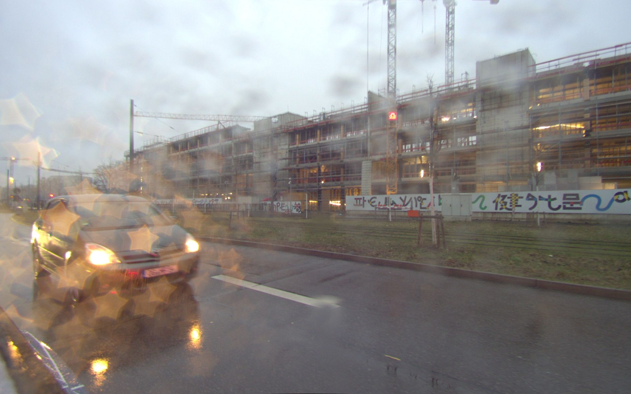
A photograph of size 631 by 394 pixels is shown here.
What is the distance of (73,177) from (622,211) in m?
52.9

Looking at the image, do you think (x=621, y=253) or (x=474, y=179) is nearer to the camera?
(x=621, y=253)

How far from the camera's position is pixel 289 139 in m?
65.8

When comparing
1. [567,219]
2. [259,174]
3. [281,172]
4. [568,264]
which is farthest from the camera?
[259,174]

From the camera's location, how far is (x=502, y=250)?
34.8 ft

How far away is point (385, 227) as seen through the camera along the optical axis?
22628 millimetres

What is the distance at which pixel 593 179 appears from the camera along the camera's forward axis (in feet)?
95.5

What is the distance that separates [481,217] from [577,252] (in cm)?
2662

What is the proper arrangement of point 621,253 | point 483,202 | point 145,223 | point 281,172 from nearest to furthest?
point 145,223 < point 621,253 < point 483,202 < point 281,172

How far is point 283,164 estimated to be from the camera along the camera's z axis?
66420mm

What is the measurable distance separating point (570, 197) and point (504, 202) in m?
5.32

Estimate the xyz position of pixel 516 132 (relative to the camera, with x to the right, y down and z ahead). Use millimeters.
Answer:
(24531, -7361, 39096)

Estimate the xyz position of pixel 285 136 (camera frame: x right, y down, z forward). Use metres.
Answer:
(-5.08, -11.65, 66.02)

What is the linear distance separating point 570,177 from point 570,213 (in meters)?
3.26

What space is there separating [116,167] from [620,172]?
48905 millimetres

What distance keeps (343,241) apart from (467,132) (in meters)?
41.3

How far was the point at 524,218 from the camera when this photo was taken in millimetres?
32273

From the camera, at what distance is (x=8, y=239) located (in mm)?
14083

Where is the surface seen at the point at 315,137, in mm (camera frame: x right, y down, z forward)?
(1033, -11708, 67587)

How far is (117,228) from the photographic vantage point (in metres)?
6.54

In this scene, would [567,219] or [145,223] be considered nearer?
[145,223]

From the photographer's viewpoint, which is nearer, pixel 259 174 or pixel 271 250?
pixel 271 250

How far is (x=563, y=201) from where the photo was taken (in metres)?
29.9
